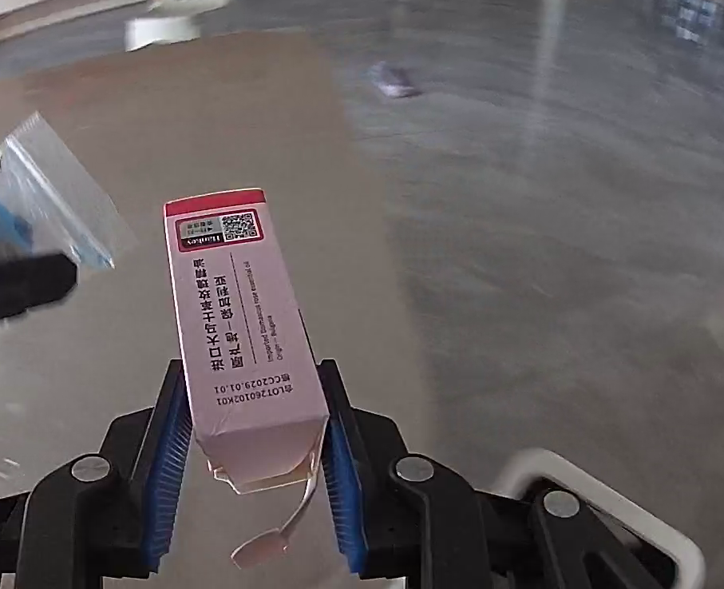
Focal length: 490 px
Q1. closer to camera: pixel (x=346, y=359) or pixel (x=491, y=462)?
A1. pixel (x=346, y=359)

Q2. Quick one: depth of pixel (x=219, y=69) in inches? A rough figure will do. Just the number.
A2. 21

Q3. Camera distance of pixel (x=551, y=188) in inches? A rough figure will do. Just the number.
A3. 43

Q4. Need depth of pixel (x=65, y=438) from the camera. (in inches) A rough figure will do. Just the number.
A4. 9

Q5. Distance of pixel (x=104, y=224) from the lens in inches? A rough figure will do. Just the number.
A5. 6

Q6. I want to know how far pixel (x=162, y=278) is from the camera. (in inches) A rough figure will do. Just the number.
A6. 12

Q7. If you stretched a string from pixel (x=219, y=69) straight to pixel (x=346, y=359), how long would it be in inches? A rough figure will do. Just the number.
A7. 17

